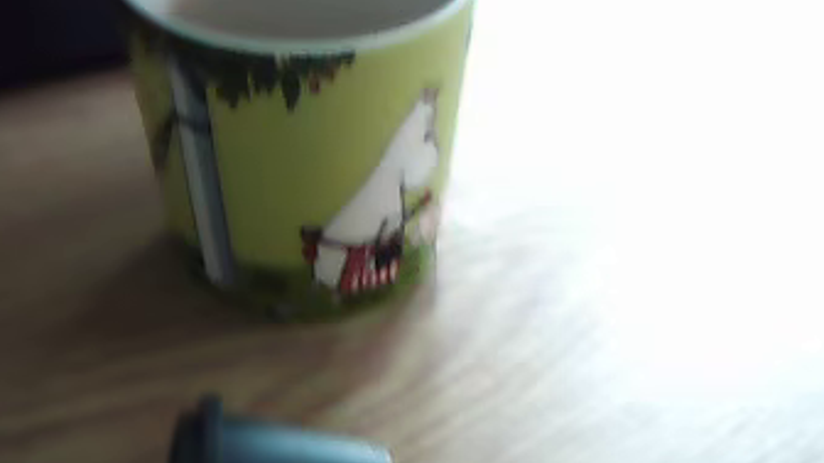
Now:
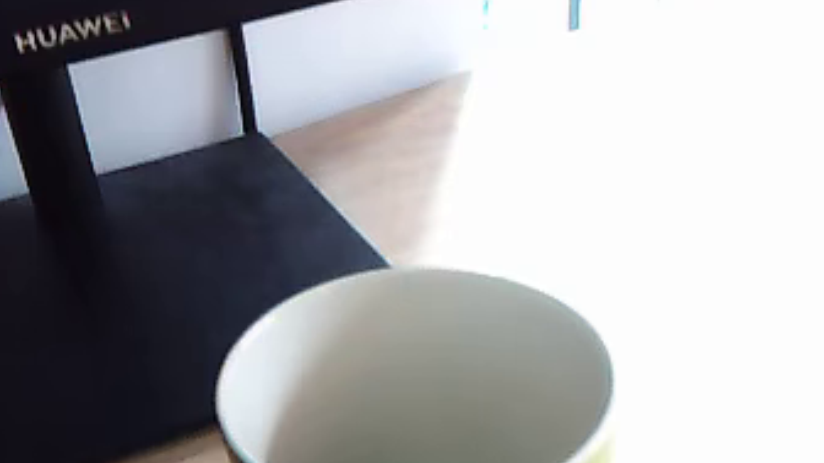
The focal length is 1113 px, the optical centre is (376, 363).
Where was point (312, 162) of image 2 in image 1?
out of view
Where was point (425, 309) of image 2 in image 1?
out of view
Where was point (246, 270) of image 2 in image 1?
out of view
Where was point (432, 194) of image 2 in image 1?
out of view
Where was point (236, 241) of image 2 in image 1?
out of view
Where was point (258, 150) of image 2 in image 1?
out of view
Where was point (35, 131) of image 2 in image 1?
out of view
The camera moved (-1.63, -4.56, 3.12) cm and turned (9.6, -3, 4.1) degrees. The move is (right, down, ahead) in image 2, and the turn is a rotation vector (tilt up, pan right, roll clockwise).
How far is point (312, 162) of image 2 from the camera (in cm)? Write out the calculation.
Same point in image 1: out of view, so can't triangulate
Depth by eye ≈ 47.2 cm
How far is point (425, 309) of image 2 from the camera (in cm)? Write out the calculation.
Same point in image 1: out of view, so can't triangulate
Depth by eye ≈ 26.2 cm
